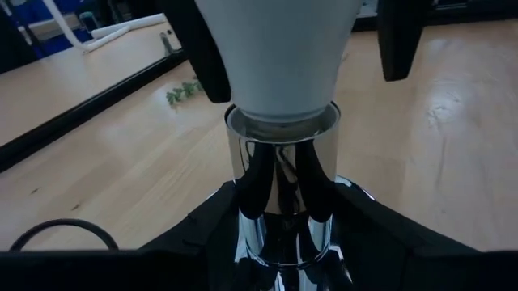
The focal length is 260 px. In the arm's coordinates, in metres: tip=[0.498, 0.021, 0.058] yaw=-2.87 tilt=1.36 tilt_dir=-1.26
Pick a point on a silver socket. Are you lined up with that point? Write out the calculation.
Silver socket: pixel (282, 186)
Where the gripper would land if it went straight down: (296, 262)
Gap right in the image ≈ 0.000 m
Gap up in the image ≈ -0.021 m (measured parallel to the ground, though from here the point appears above the landing spot)
Image right, in the arm's axes = (cos(yaw), sin(yaw)) = (cos(-2.87), sin(-2.87)) = (-0.963, -0.268)
Image up, in the arm's axes = (-sin(yaw), cos(yaw)) = (0.268, -0.963)
Move = gap right × image right + gap up × image up = 0.000 × (-0.963, -0.268) + (-0.021) × (0.268, -0.963) = (-0.006, 0.020) m
New position = tip + move = (0.498, 0.021) + (-0.006, 0.020) = (0.492, 0.041) m
Length of the move = √((-0.006)² + 0.020²) = 0.021 m
Lined up (within 0.02 m)? 0.021 ≥ 0.02, so no
